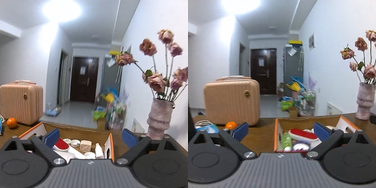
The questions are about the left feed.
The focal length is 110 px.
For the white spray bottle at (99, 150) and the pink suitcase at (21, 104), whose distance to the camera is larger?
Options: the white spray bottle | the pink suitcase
the pink suitcase
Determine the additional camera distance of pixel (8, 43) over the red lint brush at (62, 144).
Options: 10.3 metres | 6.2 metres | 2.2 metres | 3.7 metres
2.2 metres
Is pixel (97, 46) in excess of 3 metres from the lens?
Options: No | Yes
Yes
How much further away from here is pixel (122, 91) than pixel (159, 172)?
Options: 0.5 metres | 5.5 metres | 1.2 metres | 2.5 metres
2.5 metres
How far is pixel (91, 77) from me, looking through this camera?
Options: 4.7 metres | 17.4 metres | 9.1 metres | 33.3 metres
4.7 metres
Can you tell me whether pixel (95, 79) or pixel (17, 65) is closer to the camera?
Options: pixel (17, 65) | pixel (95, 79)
pixel (17, 65)
